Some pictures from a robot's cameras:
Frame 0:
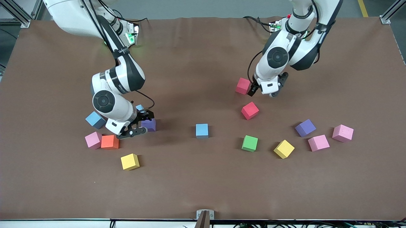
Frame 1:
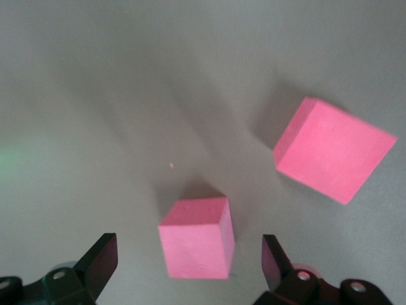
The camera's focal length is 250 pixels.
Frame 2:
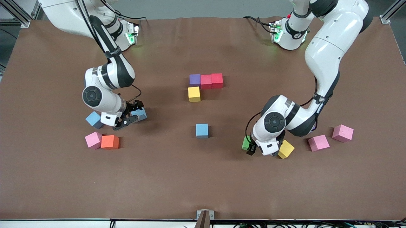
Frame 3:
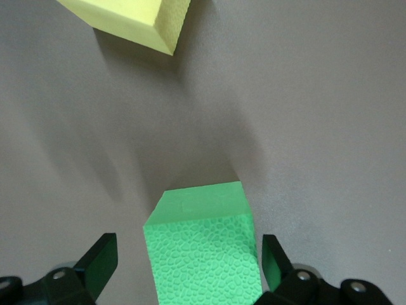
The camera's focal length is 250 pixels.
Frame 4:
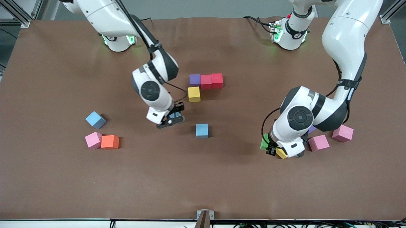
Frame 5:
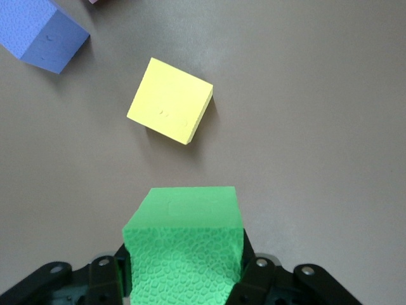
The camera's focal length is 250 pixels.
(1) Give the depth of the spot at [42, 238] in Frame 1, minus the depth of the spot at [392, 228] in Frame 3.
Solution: 15.7 centimetres
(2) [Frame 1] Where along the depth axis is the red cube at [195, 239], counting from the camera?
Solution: 22.6 centimetres
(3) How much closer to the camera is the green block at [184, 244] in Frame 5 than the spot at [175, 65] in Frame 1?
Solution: 13.0 centimetres
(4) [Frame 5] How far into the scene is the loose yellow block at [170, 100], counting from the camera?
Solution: 22.8 centimetres
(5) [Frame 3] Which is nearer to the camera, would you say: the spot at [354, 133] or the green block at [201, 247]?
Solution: the green block at [201, 247]
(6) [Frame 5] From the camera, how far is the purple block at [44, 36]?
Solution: 23.3 centimetres
